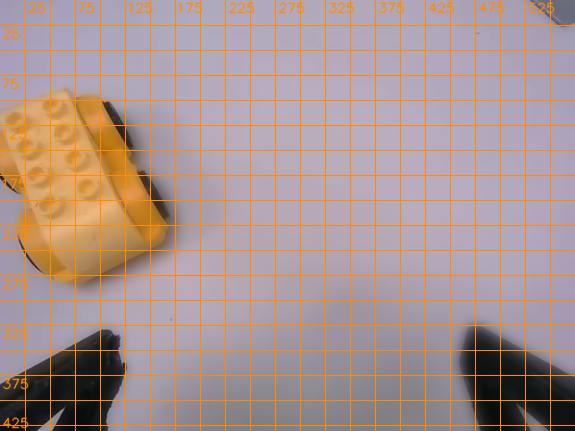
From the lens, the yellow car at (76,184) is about 14.6 cm away.
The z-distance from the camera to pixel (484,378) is 8.4 cm.
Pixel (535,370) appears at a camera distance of 6.8 cm.
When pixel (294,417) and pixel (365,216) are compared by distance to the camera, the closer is pixel (294,417).
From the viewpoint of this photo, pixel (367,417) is 15.7 cm away.
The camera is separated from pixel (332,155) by 20.6 cm.
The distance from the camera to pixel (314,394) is 15.9 cm.
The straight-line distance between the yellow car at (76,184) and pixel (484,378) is 15.8 cm.
